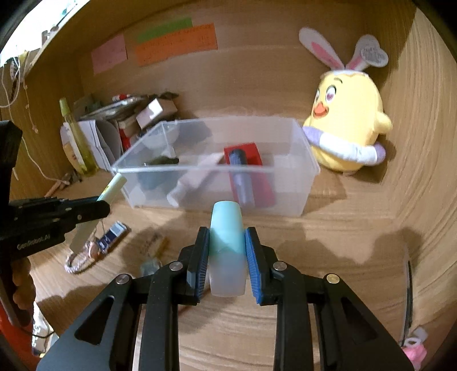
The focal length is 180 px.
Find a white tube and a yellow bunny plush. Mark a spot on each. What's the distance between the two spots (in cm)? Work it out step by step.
White tube: pixel (191, 181), depth: about 19.6 cm
Yellow bunny plush: pixel (345, 123), depth: about 19.0 cm
Gap in the image plane: about 22.0 cm
Depth gap = 19.6 - 19.0 = 0.6 cm
Total distance = sqrt(gap in the image plane^2 + depth gap^2) = sqrt(22.0^2 + 0.6^2) = 22.0 cm
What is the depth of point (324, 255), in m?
0.162
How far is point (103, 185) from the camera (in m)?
0.316
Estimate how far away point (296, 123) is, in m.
0.256
